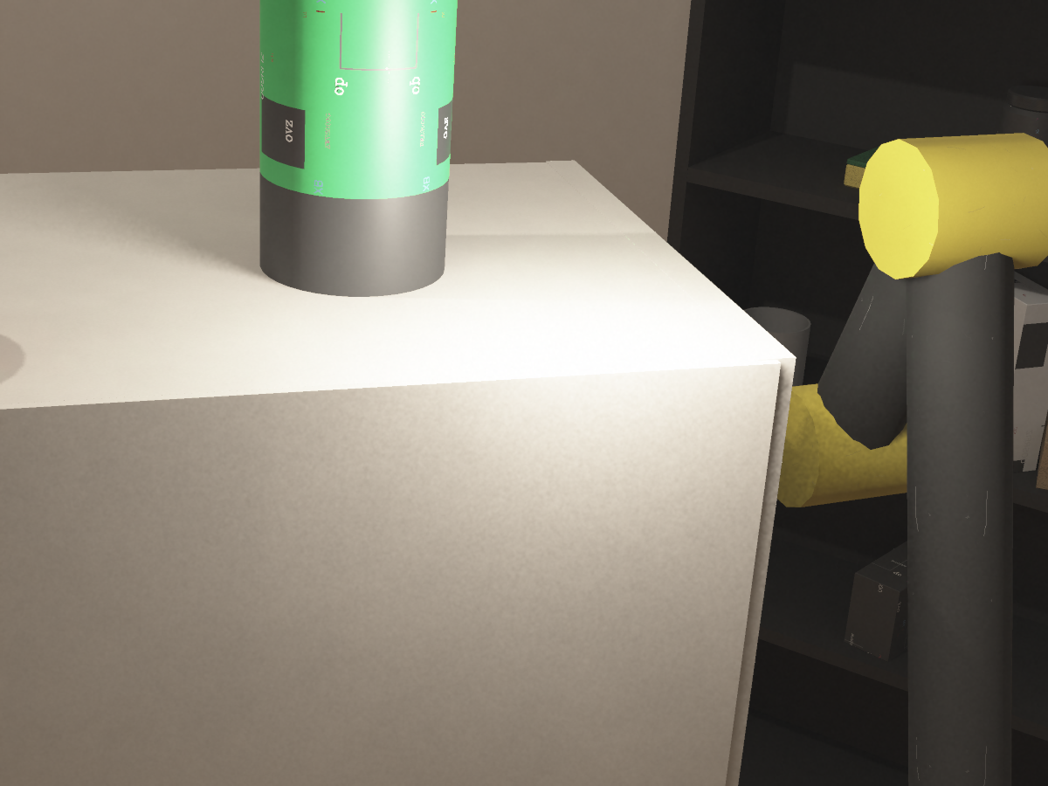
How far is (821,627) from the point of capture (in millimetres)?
2193

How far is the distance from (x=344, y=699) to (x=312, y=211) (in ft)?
0.612

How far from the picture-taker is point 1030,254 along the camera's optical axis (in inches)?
29.03

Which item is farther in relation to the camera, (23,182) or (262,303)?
(23,182)

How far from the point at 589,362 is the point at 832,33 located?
63.77 inches

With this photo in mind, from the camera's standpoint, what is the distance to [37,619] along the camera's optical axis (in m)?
0.589

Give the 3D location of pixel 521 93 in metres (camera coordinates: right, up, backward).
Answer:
(-0.005, 0.621, -3.545)

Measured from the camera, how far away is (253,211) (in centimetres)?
76.2

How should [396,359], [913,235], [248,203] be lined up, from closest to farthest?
[396,359]
[913,235]
[248,203]

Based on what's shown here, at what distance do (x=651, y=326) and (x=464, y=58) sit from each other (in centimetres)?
290.5

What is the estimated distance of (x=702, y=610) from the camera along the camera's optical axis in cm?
67.0

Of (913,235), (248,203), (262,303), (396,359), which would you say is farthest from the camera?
(248,203)

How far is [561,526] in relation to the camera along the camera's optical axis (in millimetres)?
635

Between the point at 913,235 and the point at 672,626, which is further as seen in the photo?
the point at 913,235

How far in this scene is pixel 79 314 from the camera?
0.635 m

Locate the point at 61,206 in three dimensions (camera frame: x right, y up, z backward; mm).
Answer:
(-204, 82, -752)

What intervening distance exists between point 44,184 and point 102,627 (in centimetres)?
26.4

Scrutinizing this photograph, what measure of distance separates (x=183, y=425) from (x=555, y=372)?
5.21 inches

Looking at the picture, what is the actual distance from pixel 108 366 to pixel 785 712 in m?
2.032

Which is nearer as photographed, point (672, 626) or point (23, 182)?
point (672, 626)

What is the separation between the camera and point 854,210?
6.369 ft

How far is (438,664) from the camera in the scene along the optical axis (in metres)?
0.644

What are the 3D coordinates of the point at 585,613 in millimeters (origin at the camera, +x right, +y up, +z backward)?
(24, -84, -654)
